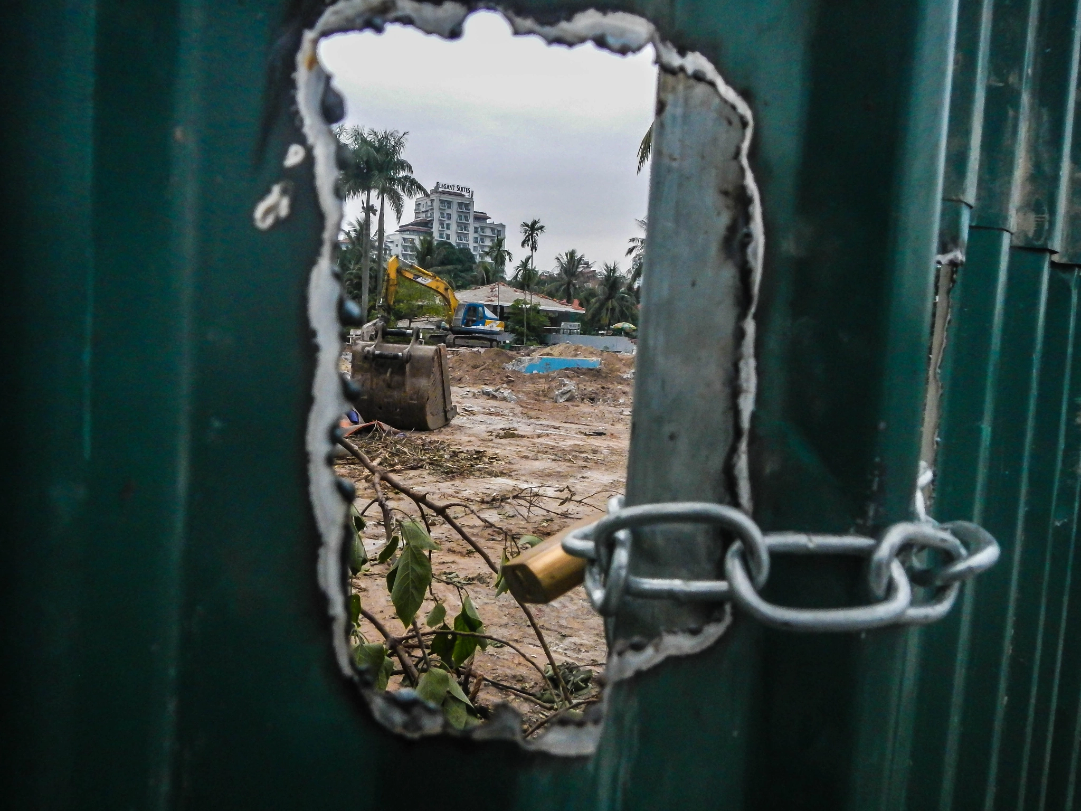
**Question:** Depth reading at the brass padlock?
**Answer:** 0.462 m

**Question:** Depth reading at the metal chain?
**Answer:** 0.404 m

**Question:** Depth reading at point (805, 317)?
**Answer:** 0.425 m

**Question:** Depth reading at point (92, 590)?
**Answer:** 0.412 m

